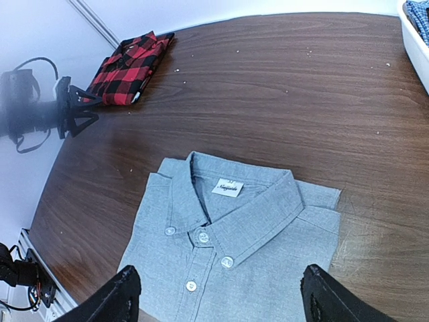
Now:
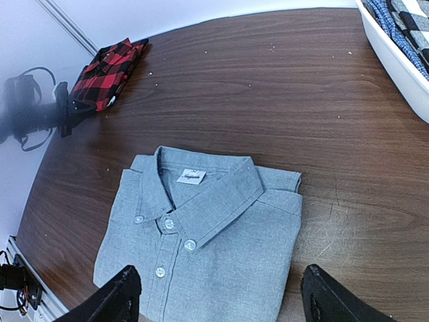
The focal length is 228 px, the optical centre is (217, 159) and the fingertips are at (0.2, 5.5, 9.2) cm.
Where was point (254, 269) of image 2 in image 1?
[289, 287]
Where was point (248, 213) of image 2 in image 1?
[287, 230]
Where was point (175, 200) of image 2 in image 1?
[211, 213]
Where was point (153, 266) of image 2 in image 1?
[183, 279]
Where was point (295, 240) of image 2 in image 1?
[331, 258]
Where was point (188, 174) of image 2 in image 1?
[223, 184]
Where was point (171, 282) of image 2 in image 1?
[203, 296]
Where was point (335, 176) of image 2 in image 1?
[373, 195]
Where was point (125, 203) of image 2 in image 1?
[151, 209]
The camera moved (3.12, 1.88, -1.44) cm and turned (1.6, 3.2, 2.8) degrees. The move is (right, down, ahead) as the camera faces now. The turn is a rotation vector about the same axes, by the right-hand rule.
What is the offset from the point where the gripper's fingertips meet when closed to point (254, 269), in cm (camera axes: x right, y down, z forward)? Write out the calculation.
In image 1: (289, 287)
Lens distortion: too large to triangulate
Depth ≈ 21.3 cm
Right of the camera ≈ 3.7 cm
Down from the camera ≈ 11.3 cm
Offset = (right, down, depth) - fingertips = (3.7, 11.3, 21.3) - (0.2, 5.5, 9.2) = (3.5, 5.8, 12.1) cm
Would closing now pinch that exact spot? no
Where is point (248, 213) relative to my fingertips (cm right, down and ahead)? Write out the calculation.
In image 1: (287, 230)
Lens distortion: too large to triangulate
Depth ≈ 23.8 cm
Right of the camera ≈ 3.3 cm
Down from the camera ≈ 5.8 cm
Offset = (right, down, depth) - fingertips = (3.3, 5.8, 23.8) - (0.2, 5.5, 9.2) = (3.1, 0.3, 14.6) cm
Would closing now pinch that exact spot? no
